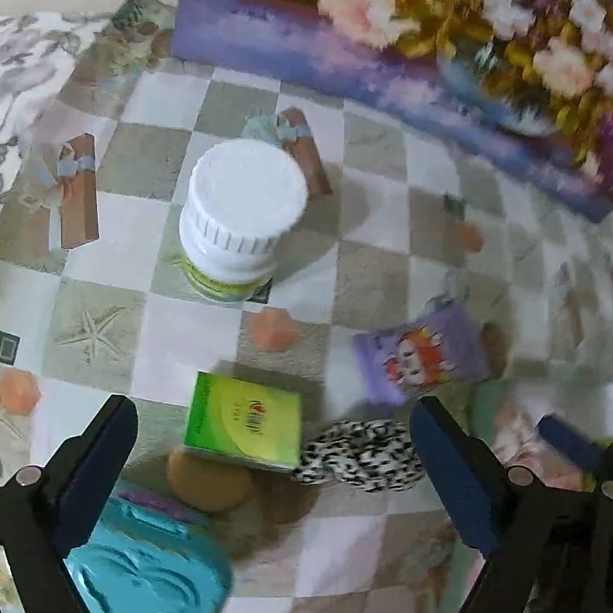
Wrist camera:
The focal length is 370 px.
Suppose the picture is reflected across a vertical line. Would the purple cartoon pouch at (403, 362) then sit to the left or right of the green packet at (240, 421)?
left
If a tool sweeps the purple cartoon pouch leftward in the camera image, does the purple cartoon pouch get closer to the green packet at (240, 421)?
yes
